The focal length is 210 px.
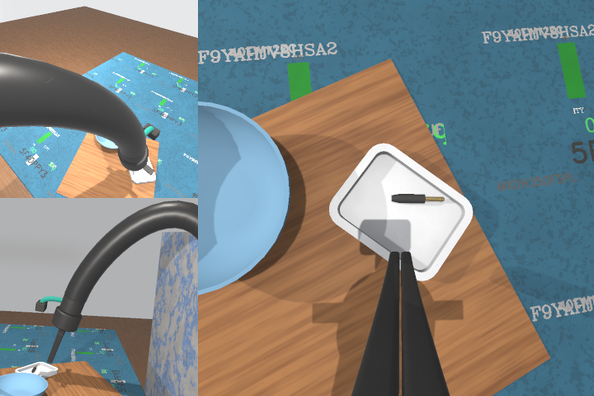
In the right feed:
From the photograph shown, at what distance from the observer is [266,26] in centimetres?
20.7

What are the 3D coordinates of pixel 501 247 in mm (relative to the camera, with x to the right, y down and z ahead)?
(101, 46, 197)

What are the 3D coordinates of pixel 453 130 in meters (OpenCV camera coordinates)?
(0.057, -0.067, 0.205)

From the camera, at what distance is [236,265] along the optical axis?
0.166m

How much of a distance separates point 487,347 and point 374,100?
0.251 meters

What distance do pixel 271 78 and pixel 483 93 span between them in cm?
20.7

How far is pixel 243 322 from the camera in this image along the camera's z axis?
18.1cm

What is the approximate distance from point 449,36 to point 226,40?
0.716 feet

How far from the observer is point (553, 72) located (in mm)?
215

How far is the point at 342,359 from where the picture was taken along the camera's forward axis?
0.181 m

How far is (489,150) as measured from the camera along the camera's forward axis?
205 millimetres

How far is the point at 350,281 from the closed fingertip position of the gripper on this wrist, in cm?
6.3

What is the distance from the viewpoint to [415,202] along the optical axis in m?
0.187

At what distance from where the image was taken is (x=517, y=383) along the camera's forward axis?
18.7 centimetres

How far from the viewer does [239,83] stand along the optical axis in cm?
20.0

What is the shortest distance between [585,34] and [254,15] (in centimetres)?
34.3

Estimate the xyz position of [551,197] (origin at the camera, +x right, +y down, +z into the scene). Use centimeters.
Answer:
(15.4, -0.1, 20.3)

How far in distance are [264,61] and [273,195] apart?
132 mm

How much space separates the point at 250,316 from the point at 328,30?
27.4cm
